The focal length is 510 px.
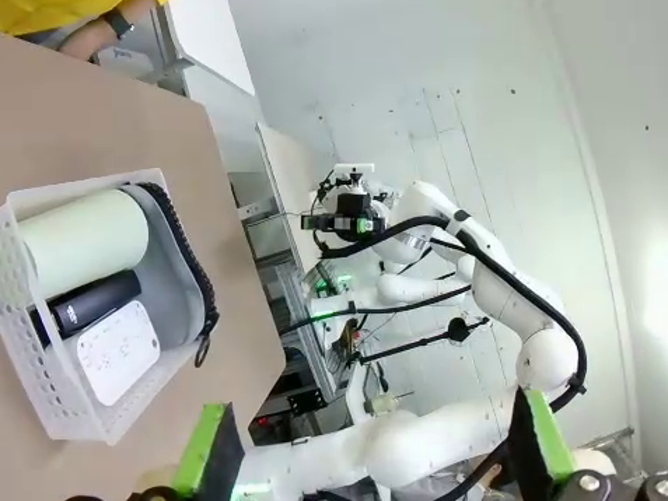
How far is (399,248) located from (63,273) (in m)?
0.721

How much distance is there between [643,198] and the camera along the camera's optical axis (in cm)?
242.5

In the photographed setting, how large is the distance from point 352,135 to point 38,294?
3.047 meters

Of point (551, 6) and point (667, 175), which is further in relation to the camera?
point (551, 6)

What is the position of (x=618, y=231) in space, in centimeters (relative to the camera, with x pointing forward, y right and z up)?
(282.6, 177.0, 11.9)

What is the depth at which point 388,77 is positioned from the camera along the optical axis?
3173 mm

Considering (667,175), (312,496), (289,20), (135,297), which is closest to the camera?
(135,297)

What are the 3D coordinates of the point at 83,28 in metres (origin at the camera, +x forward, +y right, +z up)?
(0.608, -0.353, 0.312)

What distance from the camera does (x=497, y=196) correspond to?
310.2cm

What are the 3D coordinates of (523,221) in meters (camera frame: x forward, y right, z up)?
(3.079, 1.202, 0.183)

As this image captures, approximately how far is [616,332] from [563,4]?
2.114 m

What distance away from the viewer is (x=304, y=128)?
332.4 cm

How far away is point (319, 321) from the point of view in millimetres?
1945

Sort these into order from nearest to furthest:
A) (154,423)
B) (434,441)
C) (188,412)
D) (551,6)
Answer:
(154,423) < (188,412) < (434,441) < (551,6)

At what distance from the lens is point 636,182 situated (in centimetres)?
244.4

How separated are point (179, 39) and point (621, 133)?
2.407 meters

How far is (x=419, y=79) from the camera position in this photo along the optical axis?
3132mm

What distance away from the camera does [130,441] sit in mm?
493

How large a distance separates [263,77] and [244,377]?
2896 mm

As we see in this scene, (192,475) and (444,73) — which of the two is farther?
(444,73)

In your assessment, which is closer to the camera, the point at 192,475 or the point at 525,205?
the point at 192,475

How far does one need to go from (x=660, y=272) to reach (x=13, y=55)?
2.947 metres

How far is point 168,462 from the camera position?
55.0cm
